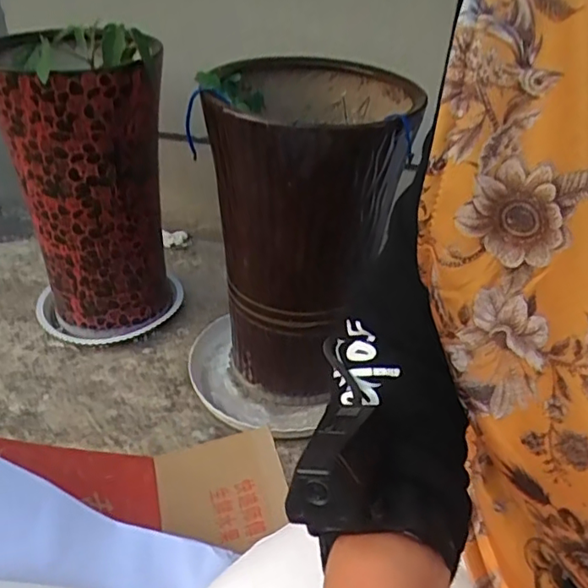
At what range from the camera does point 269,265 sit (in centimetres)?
82.6

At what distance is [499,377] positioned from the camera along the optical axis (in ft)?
0.834

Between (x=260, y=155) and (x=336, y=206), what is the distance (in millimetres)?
117

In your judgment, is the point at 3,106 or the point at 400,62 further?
the point at 400,62

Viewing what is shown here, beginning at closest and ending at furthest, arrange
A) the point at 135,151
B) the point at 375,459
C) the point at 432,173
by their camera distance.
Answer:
the point at 432,173 < the point at 375,459 < the point at 135,151

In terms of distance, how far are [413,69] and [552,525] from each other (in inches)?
35.71

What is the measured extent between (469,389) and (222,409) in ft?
2.429

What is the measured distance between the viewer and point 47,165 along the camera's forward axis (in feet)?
2.913

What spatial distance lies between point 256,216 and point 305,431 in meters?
0.352

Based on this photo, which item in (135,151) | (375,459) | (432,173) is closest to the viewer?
(432,173)

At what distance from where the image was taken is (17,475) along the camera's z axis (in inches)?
22.59

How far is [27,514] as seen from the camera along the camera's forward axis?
21.95 inches

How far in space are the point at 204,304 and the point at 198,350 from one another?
6.54 inches

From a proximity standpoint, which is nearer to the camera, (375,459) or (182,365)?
(375,459)

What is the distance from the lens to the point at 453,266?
24.6 centimetres

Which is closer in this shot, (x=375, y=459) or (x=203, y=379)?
(x=375, y=459)

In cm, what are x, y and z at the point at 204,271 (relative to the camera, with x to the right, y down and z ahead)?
(-19.9, -5.0, 129.9)

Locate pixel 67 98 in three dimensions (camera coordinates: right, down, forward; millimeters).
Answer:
(-310, -268, 802)

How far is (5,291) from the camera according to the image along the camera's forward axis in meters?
1.210

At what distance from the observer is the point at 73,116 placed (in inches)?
32.56

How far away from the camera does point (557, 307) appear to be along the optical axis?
0.227m

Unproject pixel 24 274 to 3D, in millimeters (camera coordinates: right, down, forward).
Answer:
(-581, -43, 1263)

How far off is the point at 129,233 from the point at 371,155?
48.8cm
